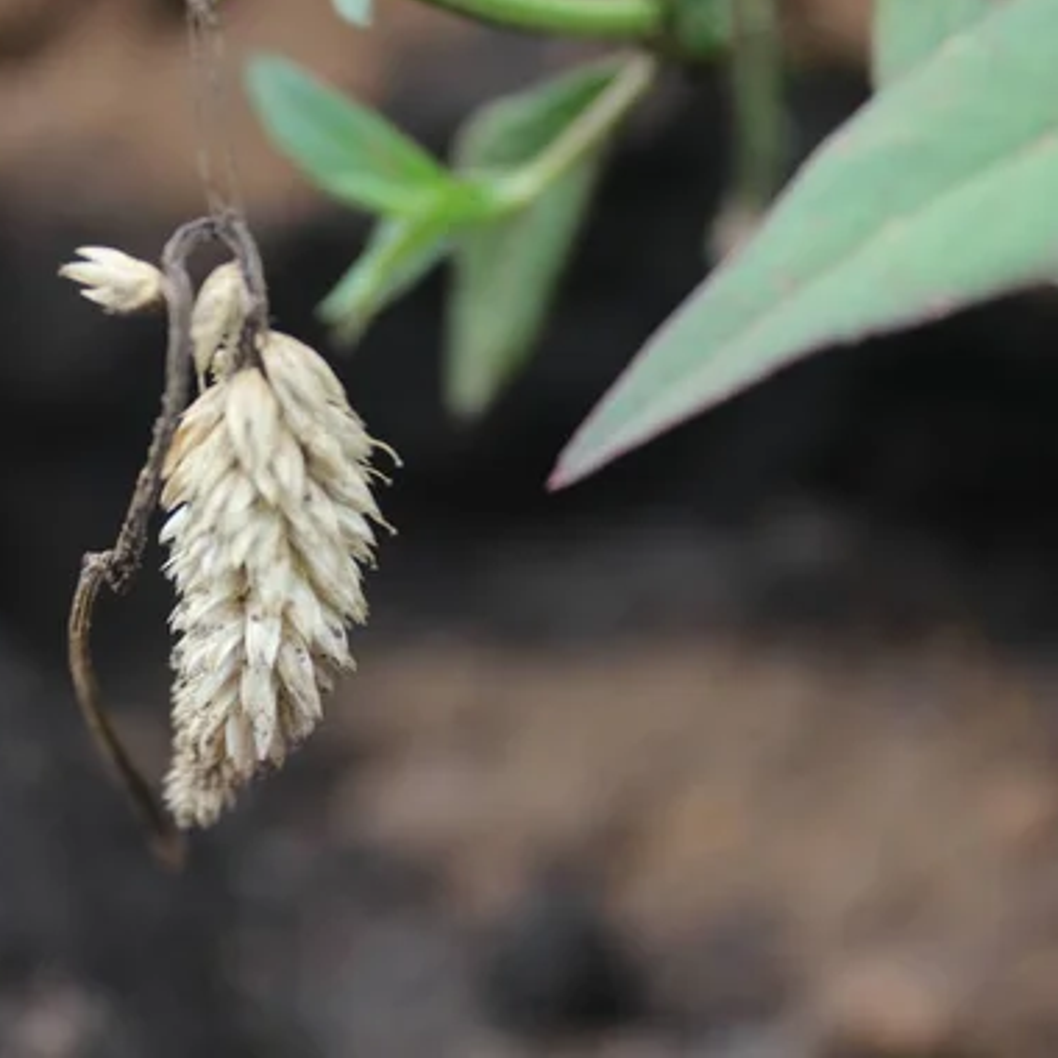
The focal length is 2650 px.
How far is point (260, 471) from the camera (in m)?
0.155
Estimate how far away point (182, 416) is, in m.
0.157
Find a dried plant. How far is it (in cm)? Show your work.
Location: (235, 530)
Edges: (229, 218), (235, 797)
Size in the image = sqrt((235 - 229)^2 + (797 - 218)^2) = 579 px
Real size: about 3.4 cm
Depth = focal length * real size / size in the image = 2650 * 3.4 / 579 = 15.6 cm
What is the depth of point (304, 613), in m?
0.158
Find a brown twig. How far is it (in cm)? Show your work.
Location: (132, 547)
Edges: (160, 858), (187, 224)
Size in the image = sqrt((187 - 160)^2 + (858 - 224)^2) = 635 px
Real size: about 3.9 cm
Depth = focal length * real size / size in the image = 2650 * 3.9 / 635 = 16.3 cm
